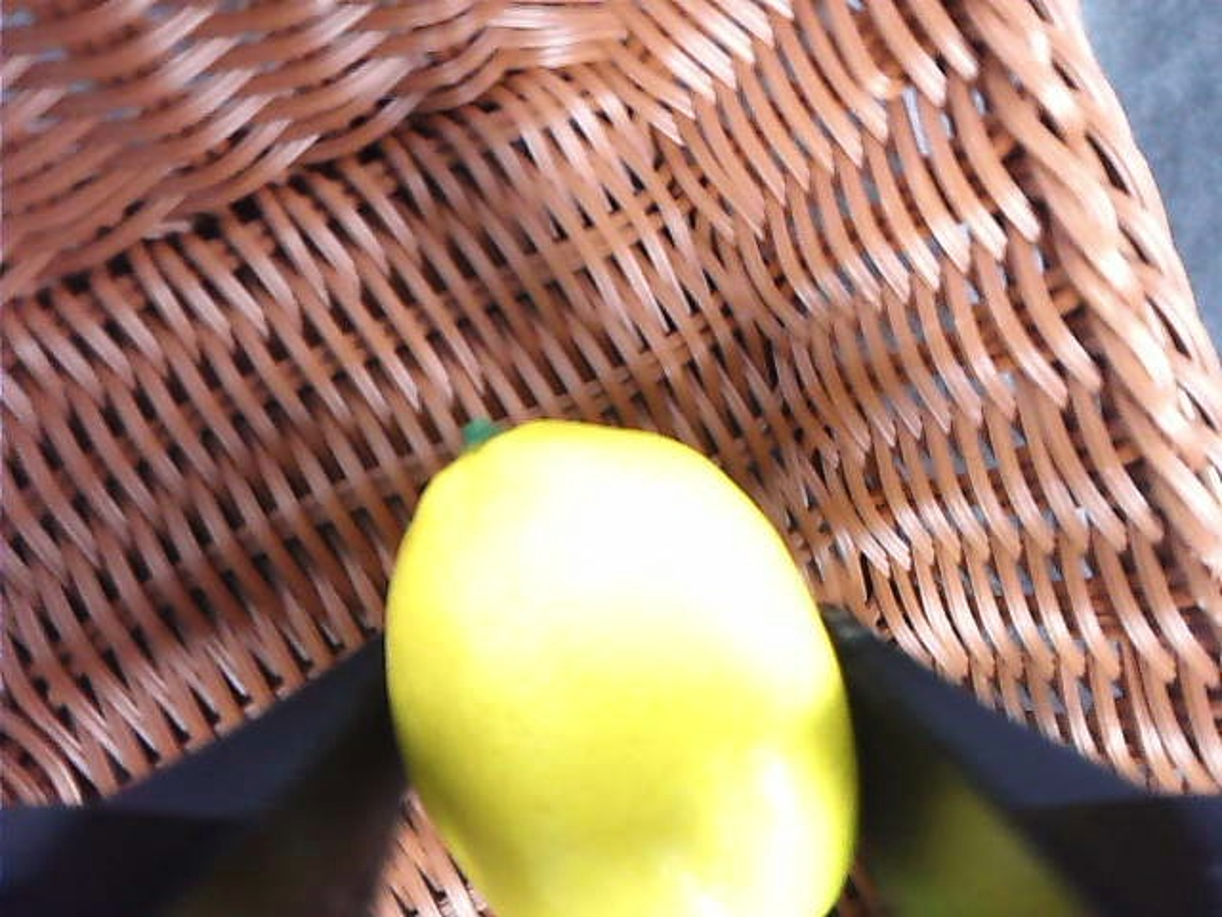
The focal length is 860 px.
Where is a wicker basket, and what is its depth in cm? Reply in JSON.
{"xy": [802, 285], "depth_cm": 13.8}
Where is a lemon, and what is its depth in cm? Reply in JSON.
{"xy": [623, 671], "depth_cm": 8.9}
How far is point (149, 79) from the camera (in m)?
0.109
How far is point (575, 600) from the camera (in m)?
0.091
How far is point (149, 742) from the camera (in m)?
0.135
